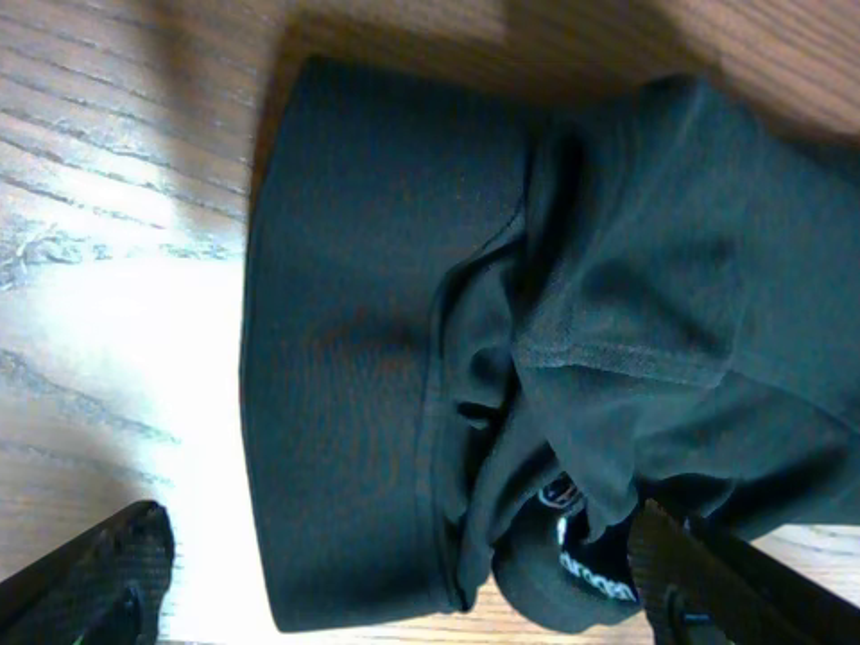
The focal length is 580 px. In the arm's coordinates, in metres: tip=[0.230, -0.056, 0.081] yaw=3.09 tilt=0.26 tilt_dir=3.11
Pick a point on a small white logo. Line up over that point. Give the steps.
Small white logo: pixel (588, 574)
Spot straight below the gripper: (328, 319)
Offset right in the image ≈ 0.085 m
Offset up in the image ≈ -0.099 m
Image right, in the arm's axes = (cos(yaw), sin(yaw)) = (cos(3.09), sin(3.09)) = (-0.999, 0.052)
Image up, in the arm's axes = (-sin(yaw), cos(yaw)) = (-0.052, -0.999)
Move = offset right · image right + offset up · image up = 0.085 · (-0.999, 0.052) + (-0.099) · (-0.052, -0.999) = (-0.080, 0.103) m
Goal = tip + move = (0.230, -0.056) + (-0.080, 0.103) = (0.150, 0.047) m
Length of the move = √((-0.080)² + 0.103²) = 0.130 m
Lined up to begin with (within 0.02 m)? 0.130 ≥ 0.02, so no
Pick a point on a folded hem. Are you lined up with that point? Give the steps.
Folded hem: pixel (346, 359)
Spot straight below the gripper: (328, 319)
Offset right in the image ≈ 0.004 m
Offset up in the image ≈ -0.013 m
Image right, in the arm's axes = (cos(yaw), sin(yaw)) = (cos(3.09), sin(3.09)) = (-0.999, 0.052)
Image up, in the arm's axes = (-sin(yaw), cos(yaw)) = (-0.052, -0.999)
Move = offset right · image right + offset up · image up = 0.004 · (-0.999, 0.052) + (-0.013) · (-0.052, -0.999) = (-0.003, 0.013) m
Goal = tip + move = (0.230, -0.056) + (-0.003, 0.013) = (0.227, -0.043) m
Length of the move = √((-0.003)² + 0.013²) = 0.013 m
Lined up (within 0.02 m)? 0.013 < 0.02, so yes
